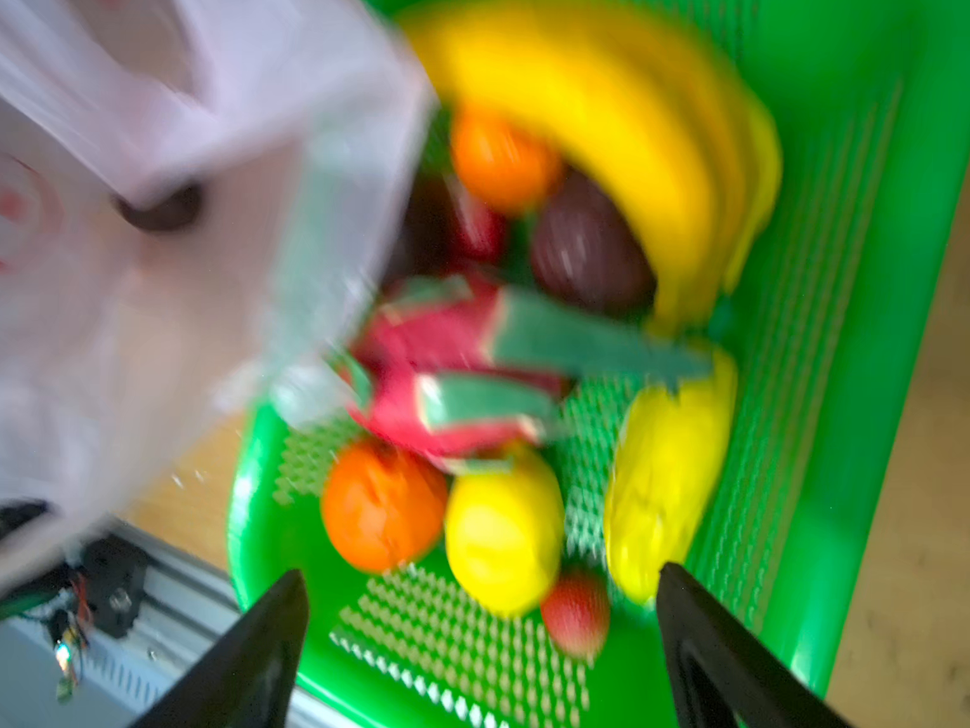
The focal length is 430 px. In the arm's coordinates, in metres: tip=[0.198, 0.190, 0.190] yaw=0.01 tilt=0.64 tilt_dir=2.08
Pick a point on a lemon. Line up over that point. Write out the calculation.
Lemon: pixel (505, 531)
Going straight down, the gripper lands at: (569, 456)
Error right in the picture ≈ -0.027 m
Error up in the picture ≈ -0.029 m
Picture right, in the arm's axes = (cos(yaw), sin(yaw)) = (cos(0.01), sin(0.01)) = (1.000, 0.010)
Picture up, in the arm's axes = (-sin(yaw), cos(yaw)) = (-0.010, 1.000)
Move = error right × picture right + error up × picture up = -0.027 × (1.000, 0.010) + (-0.029) × (-0.010, 1.000) = (-0.027, -0.029) m
Target = tip + move = (0.198, 0.190) + (-0.027, -0.029) = (0.171, 0.161) m
Distance to move = √((-0.027)² + (-0.029)²) = 0.040 m
Lined up before the move (within 0.02 m)? 0.040 ≥ 0.02, so no
